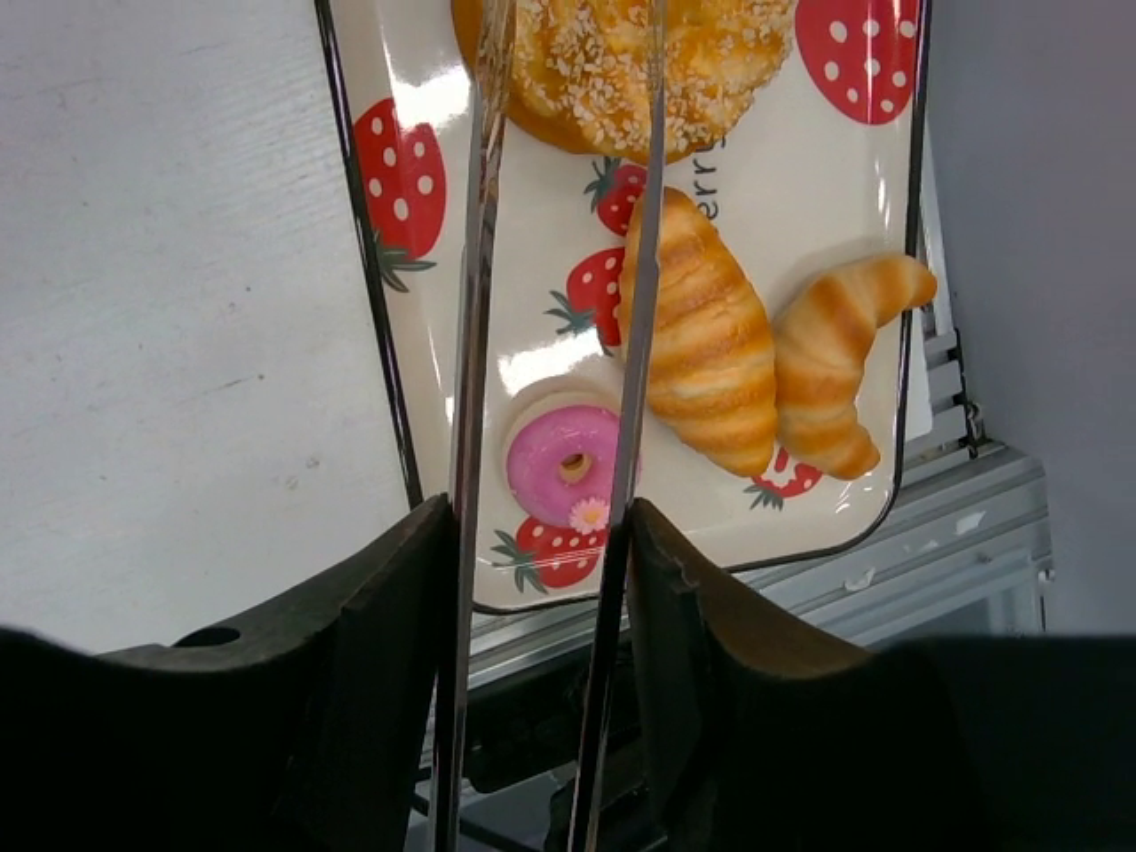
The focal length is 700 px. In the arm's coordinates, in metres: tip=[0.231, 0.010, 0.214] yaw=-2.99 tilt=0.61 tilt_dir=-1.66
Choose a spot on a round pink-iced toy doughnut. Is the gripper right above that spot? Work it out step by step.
Round pink-iced toy doughnut: at (568, 465)
Where the gripper would land: (489, 348)
Gap right in the picture ≈ 0.035 m
Gap up in the picture ≈ -0.053 m
Picture right, in the arm's axes = (cos(yaw), sin(yaw)) = (cos(-2.99), sin(-2.99)) = (-0.989, -0.151)
Picture up, in the arm's axes = (-sin(yaw), cos(yaw)) = (0.151, -0.989)
Move = gap right * picture right + gap up * picture up = 0.035 * (-0.989, -0.151) + (-0.053) * (0.151, -0.989) = (-0.043, 0.047) m
Goal = tip + move = (0.231, 0.010) + (-0.043, 0.047) = (0.188, 0.057) m
Length of the move = sqrt((-0.043)^2 + 0.047^2) = 0.064 m
Lined up (within 0.02 m)? 0.064 >= 0.02, so no
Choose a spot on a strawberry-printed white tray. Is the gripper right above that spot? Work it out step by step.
Strawberry-printed white tray: at (799, 196)
Where the gripper would land: (489, 348)
Gap right in the picture ≈ 0.155 m
Gap up in the picture ≈ 0.072 m
Picture right, in the arm's axes = (cos(yaw), sin(yaw)) = (cos(-2.99), sin(-2.99)) = (-0.989, -0.151)
Picture up, in the arm's axes = (-sin(yaw), cos(yaw)) = (0.151, -0.989)
Move = gap right * picture right + gap up * picture up = 0.155 * (-0.989, -0.151) + 0.072 * (0.151, -0.989) = (-0.142, -0.095) m
Goal = tip + move = (0.231, 0.010) + (-0.142, -0.095) = (0.089, -0.085) m
Length of the move = sqrt((-0.142)^2 + (-0.095)^2) = 0.171 m
Lined up (within 0.02 m)? 0.171 >= 0.02, so no
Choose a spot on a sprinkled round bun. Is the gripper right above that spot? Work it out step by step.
Sprinkled round bun: at (622, 63)
Where the gripper would land: (489, 348)
Gap right in the picture ≈ 0.044 m
Gap up in the picture ≈ 0.112 m
Picture right, in the arm's axes = (cos(yaw), sin(yaw)) = (cos(-2.99), sin(-2.99)) = (-0.989, -0.151)
Picture up, in the arm's axes = (-sin(yaw), cos(yaw)) = (0.151, -0.989)
Move = gap right * picture right + gap up * picture up = 0.044 * (-0.989, -0.151) + 0.112 * (0.151, -0.989) = (-0.027, -0.117) m
Goal = tip + move = (0.231, 0.010) + (-0.027, -0.117) = (0.204, -0.107) m
Length of the move = sqrt((-0.027)^2 + (-0.117)^2) = 0.120 m
Lined up (within 0.02 m)? 0.120 >= 0.02, so no
